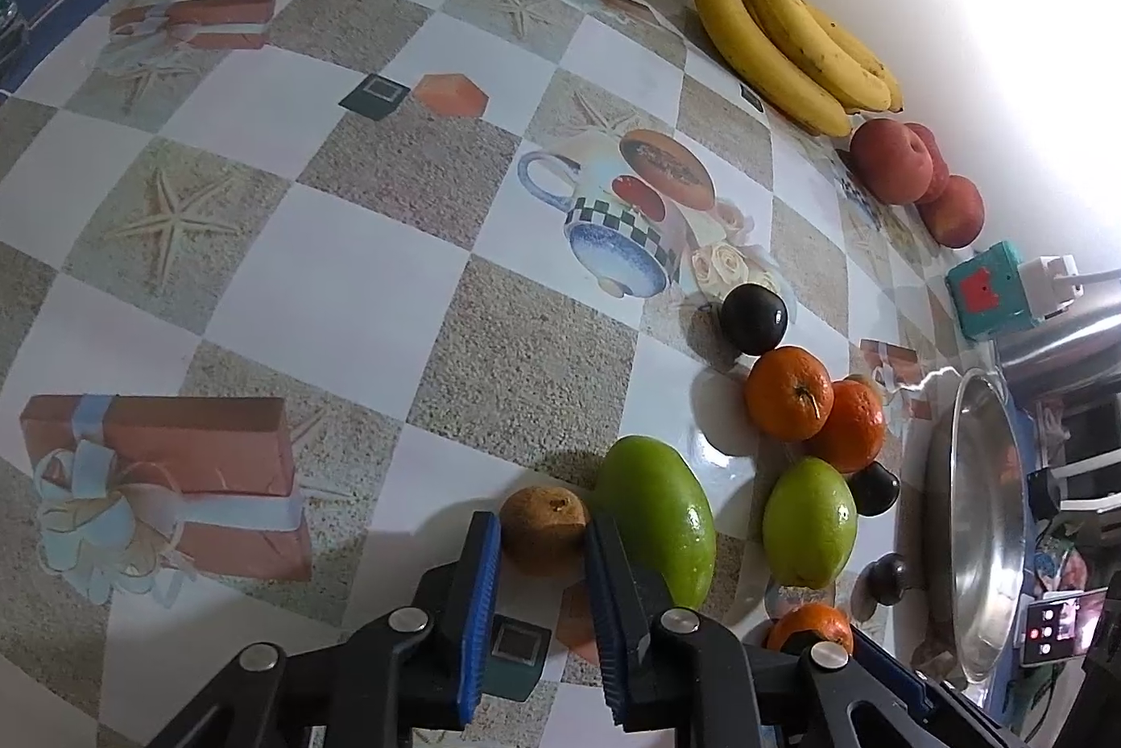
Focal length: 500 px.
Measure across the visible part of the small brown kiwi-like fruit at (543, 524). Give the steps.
True size ≈ 2.4 cm
Opposite edges: (543, 487), (543, 575)
Size in pixels = 575 - 487 = 88 px
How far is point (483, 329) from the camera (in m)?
0.154
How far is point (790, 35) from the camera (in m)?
0.236
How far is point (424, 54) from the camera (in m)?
0.173
